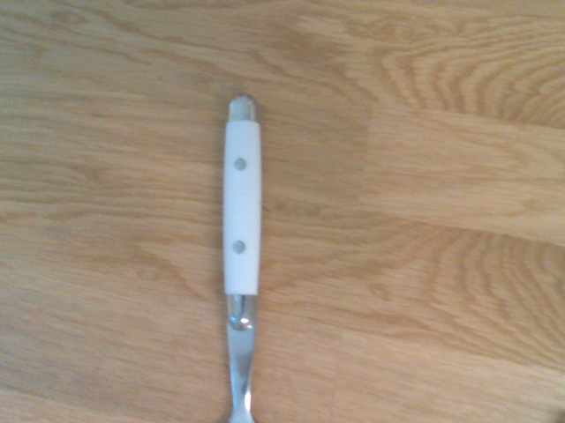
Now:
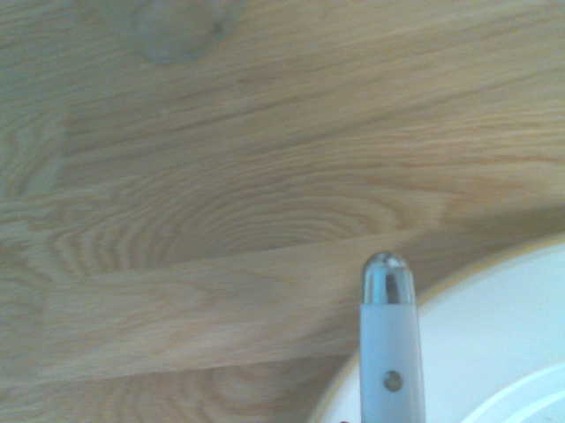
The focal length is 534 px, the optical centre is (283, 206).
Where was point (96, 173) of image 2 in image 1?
out of view
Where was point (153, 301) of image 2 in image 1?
[502, 156]
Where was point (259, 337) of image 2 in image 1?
out of view
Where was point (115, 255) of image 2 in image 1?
[461, 93]
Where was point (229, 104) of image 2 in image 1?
out of view
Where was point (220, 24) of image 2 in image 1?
out of view
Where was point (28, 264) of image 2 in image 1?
[347, 73]
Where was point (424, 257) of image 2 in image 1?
out of view
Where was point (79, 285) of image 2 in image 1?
[411, 113]
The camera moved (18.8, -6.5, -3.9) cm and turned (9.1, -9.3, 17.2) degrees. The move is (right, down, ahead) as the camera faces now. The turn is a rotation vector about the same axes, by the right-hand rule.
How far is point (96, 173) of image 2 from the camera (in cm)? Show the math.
Match in image 1: out of view, so can't triangulate
Depth by eye ≈ 28.7 cm
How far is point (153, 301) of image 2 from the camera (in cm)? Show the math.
Match in image 1: (502, 156)
Lens distortion: small
With the camera's turn undone = (502, 156) rotated by (-9.1, 9.3, -17.2) degrees = (592, 159)
Shift in x = 592 - 153 = 439 px
Pixels from centre = 592 - 283 = 309 px
Depth = (focal length * move right - pixels from centre * move ahead) / shift = (534 * 18.8 - 309 * (-3.9)) / 439 = (10039.2 - (-1205.1)) / 439 = 11244.3 / 439 = 25.6 cm
